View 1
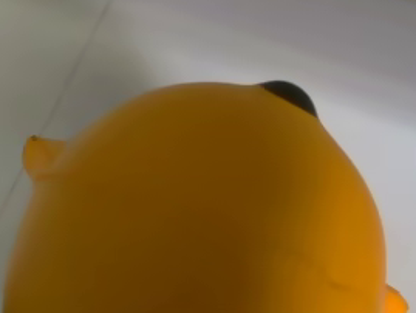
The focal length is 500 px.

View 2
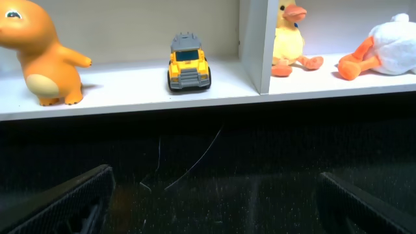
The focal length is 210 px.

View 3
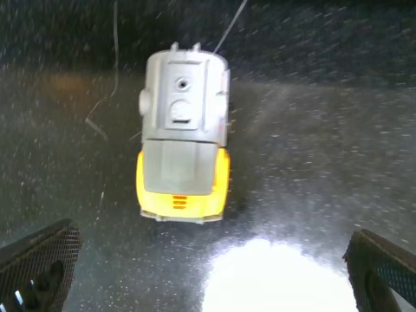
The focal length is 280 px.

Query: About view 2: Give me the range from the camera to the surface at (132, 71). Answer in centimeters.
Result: 40.6
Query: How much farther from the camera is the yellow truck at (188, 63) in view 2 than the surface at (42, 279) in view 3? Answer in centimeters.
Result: 22.6
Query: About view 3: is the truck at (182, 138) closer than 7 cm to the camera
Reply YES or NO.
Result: NO.
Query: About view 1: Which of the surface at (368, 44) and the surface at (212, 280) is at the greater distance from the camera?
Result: surface at (368, 44)
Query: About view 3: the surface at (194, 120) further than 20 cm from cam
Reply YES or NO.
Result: NO.
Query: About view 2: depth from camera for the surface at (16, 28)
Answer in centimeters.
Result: 25.0
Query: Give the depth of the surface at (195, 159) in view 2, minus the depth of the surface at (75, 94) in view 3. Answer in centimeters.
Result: 11.1
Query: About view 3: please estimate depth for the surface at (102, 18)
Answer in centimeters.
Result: 23.1
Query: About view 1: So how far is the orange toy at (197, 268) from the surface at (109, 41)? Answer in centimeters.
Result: 16.1
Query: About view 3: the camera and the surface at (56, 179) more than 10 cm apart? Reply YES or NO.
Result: YES.
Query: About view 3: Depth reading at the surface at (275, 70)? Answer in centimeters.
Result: 23.2
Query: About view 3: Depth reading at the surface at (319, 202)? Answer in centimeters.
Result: 21.9
